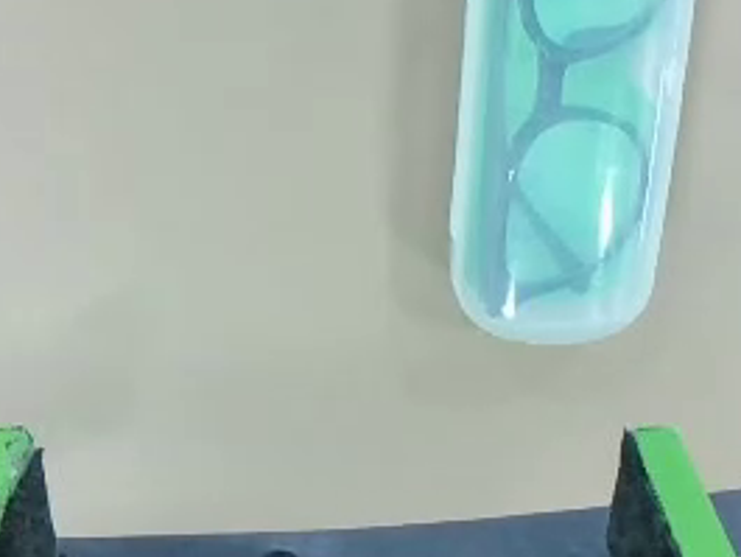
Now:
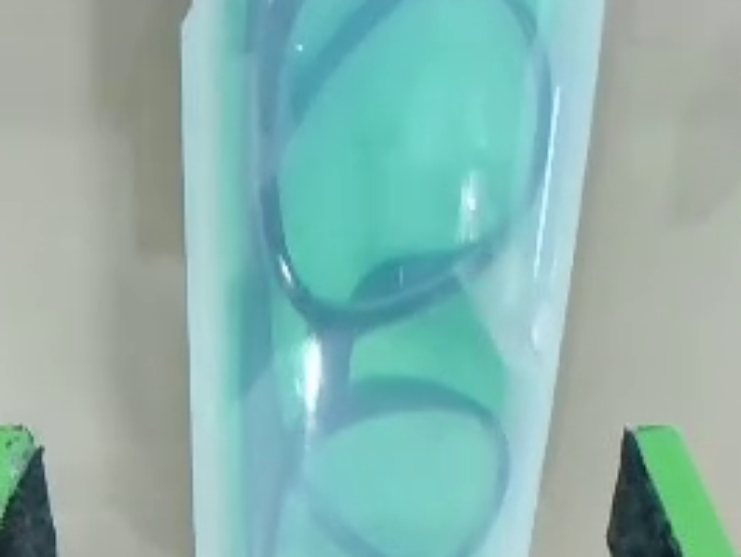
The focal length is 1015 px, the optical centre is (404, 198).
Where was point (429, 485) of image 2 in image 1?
[601, 179]
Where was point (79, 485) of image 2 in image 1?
[359, 201]
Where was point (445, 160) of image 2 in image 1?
out of view
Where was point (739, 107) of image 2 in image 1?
out of view
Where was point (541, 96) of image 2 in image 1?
out of view
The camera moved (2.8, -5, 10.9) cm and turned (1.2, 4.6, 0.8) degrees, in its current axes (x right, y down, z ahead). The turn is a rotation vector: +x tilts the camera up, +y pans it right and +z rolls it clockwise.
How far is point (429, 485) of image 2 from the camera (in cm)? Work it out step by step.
Same point in image 1: (601, 179)
Lens distortion: too large to triangulate
Estimated depth ≈ 17.3 cm
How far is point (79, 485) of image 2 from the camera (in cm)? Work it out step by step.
Same point in image 1: (359, 201)
Lens distortion: too large to triangulate
Estimated depth ≈ 19.3 cm
